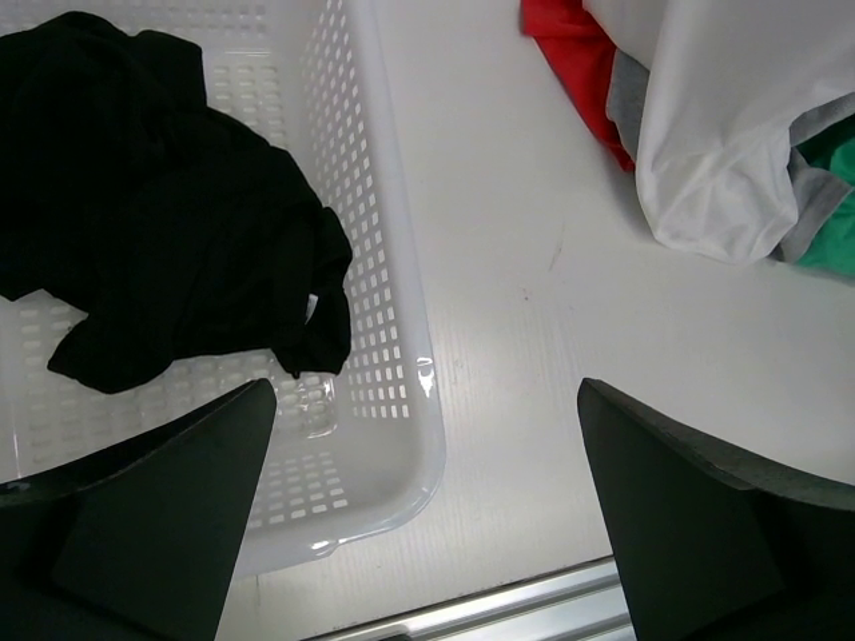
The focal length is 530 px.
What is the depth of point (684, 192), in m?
0.400
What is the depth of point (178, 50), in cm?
29.8
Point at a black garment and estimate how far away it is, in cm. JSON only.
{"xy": [158, 217], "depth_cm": 26.2}
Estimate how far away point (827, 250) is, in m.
0.448
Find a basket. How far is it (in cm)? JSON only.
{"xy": [354, 464], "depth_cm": 29.8}
